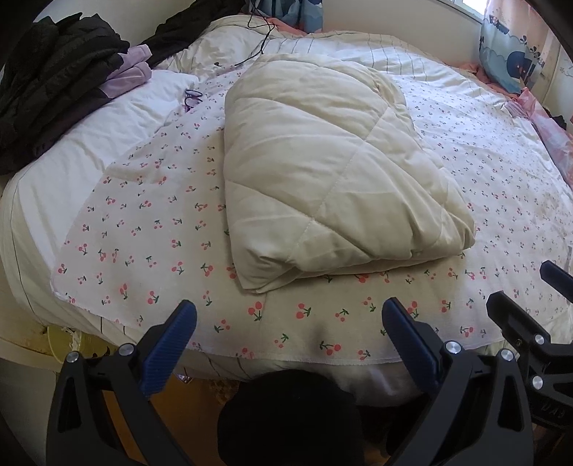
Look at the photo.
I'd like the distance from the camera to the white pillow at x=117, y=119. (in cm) ~29.9 cm
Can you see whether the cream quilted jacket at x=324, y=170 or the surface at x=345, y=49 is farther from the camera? the surface at x=345, y=49
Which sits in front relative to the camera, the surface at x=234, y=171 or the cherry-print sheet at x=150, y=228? the surface at x=234, y=171
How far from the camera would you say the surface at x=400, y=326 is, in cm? ~8.7 cm
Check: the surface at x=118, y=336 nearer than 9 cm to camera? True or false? false
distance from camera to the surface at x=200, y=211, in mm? ~252 mm
